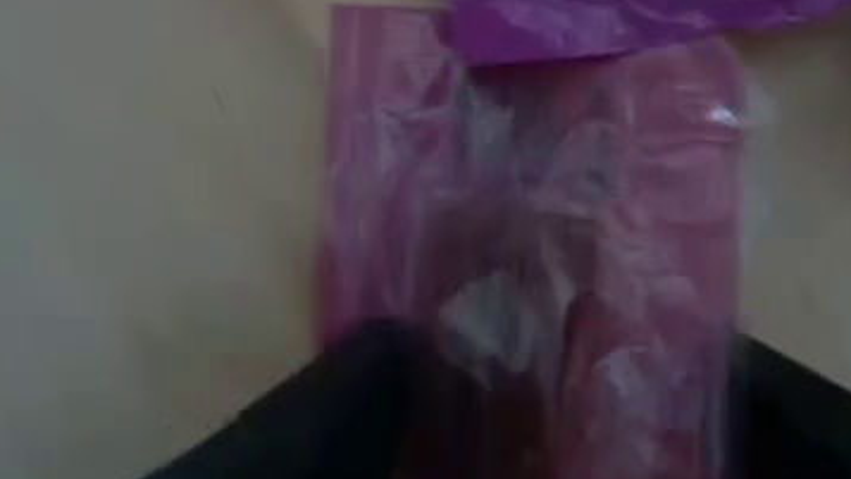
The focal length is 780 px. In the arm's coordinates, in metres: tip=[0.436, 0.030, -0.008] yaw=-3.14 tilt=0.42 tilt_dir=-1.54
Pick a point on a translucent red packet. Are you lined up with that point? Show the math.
Translucent red packet: at (547, 268)
Where the gripper would land: (521, 346)
Offset right in the picture ≈ 0.001 m
Offset up in the picture ≈ 0.011 m
Picture right, in the arm's axes = (cos(yaw), sin(yaw)) = (cos(-3.14), sin(-3.14)) = (-1.000, -0.002)
Picture up, in the arm's axes = (-sin(yaw), cos(yaw)) = (0.002, -1.000)
Move = offset right × picture right + offset up × picture up = 0.001 × (-1.000, -0.002) + 0.011 × (0.002, -1.000) = (-0.001, -0.011) m
Target = tip + move = (0.436, 0.030) + (-0.001, -0.011) = (0.435, 0.019) m
Distance to move = √((-0.001)² + (-0.011)²) = 0.011 m
Lined up (within 0.02 m)? 0.011 < 0.02, so yes
